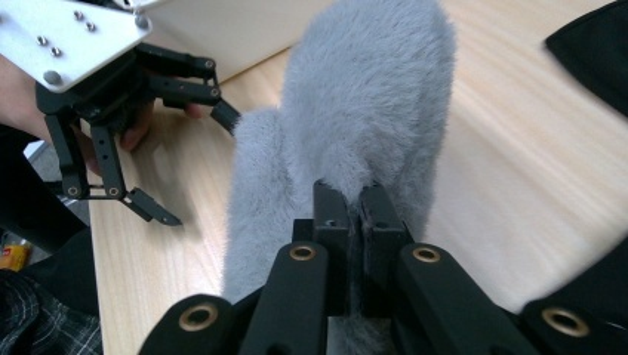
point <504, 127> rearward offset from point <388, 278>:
146 millimeters
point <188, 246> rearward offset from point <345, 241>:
155 millimeters
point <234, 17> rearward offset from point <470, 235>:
80 millimeters
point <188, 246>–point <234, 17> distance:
192 millimeters
